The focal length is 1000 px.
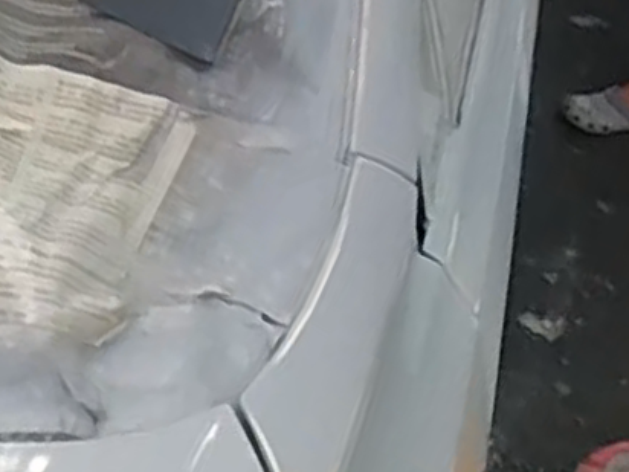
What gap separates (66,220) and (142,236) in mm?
57

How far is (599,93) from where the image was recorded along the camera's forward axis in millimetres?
2562

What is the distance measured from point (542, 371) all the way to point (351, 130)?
4.308 ft

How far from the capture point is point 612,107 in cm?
254.7

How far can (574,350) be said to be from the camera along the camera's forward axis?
203.4 centimetres

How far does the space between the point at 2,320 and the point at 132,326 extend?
8.5 centimetres

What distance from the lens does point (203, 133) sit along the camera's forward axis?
29.67 inches

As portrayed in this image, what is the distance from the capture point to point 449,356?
829mm

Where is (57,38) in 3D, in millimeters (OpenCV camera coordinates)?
(-193, -148, 744)

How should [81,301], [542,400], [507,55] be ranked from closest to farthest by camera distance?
[81,301] → [507,55] → [542,400]

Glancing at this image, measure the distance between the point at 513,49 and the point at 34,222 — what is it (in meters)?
0.672

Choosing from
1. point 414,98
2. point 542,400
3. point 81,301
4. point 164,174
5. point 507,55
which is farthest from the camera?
point 542,400

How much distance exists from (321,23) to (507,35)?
418 millimetres

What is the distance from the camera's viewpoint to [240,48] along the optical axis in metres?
0.774

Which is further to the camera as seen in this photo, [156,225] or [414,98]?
[414,98]

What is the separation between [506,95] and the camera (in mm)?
1097

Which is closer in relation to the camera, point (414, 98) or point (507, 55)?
point (414, 98)

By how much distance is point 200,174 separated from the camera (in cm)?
74.3

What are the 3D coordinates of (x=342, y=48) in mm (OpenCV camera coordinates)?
(22, -148, 792)

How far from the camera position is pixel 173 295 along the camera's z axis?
699 millimetres

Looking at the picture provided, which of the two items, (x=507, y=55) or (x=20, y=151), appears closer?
(x=20, y=151)

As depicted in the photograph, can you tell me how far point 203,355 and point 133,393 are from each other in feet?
0.175

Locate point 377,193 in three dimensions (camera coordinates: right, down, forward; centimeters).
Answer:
(4.8, -3.2, 76.3)
